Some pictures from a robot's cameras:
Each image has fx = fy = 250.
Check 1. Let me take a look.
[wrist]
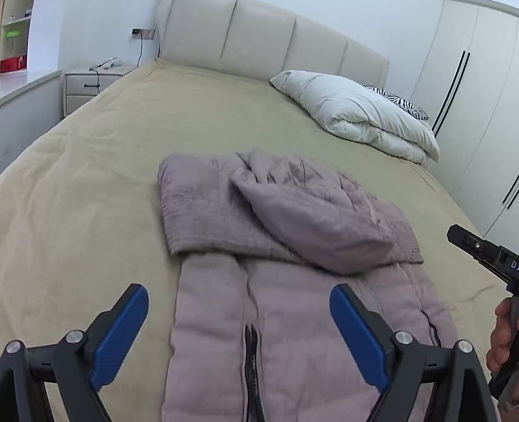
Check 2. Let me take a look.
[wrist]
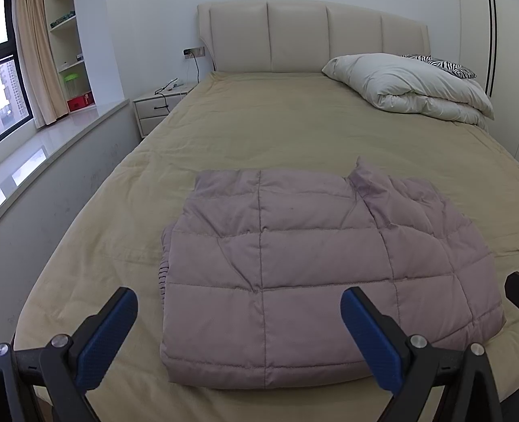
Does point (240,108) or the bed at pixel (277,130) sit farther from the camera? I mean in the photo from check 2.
Farther: point (240,108)
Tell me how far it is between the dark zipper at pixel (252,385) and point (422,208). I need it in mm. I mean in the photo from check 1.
Looks like 838 millimetres.
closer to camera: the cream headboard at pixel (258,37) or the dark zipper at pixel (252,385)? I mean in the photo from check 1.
The dark zipper sits closer.
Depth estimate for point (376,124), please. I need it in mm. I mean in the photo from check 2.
I'd estimate 835 millimetres.
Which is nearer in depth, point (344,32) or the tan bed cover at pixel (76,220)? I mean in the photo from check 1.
It looks like the tan bed cover at pixel (76,220) is nearer.
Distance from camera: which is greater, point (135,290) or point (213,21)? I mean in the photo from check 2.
It would be point (213,21).
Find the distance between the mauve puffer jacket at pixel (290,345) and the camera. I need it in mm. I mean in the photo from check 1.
222 millimetres from the camera.
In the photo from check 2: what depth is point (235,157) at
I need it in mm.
About 632 millimetres.
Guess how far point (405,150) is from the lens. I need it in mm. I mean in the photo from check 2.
Roughly 671 millimetres.
